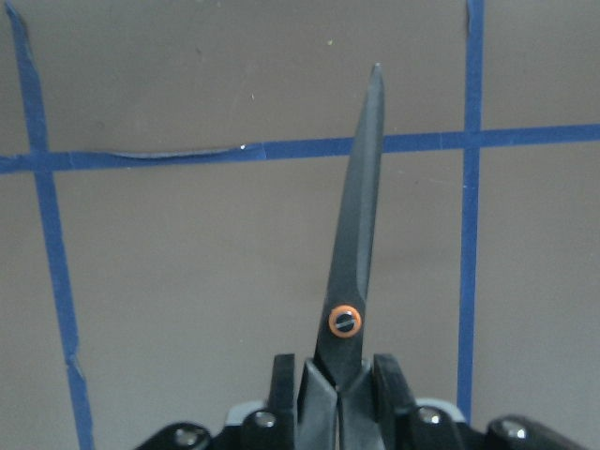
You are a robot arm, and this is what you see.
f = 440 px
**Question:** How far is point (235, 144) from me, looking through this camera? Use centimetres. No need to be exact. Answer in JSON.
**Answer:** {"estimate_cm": 24}

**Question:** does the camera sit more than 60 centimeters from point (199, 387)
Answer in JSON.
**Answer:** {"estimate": false}

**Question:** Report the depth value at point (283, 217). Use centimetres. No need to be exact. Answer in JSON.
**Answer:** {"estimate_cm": 25}

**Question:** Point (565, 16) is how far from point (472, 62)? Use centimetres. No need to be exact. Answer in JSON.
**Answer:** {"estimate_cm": 6}

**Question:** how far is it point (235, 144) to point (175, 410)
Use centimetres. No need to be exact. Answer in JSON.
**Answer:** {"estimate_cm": 16}

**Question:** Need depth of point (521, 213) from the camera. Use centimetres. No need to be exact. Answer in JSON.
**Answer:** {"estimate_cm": 27}

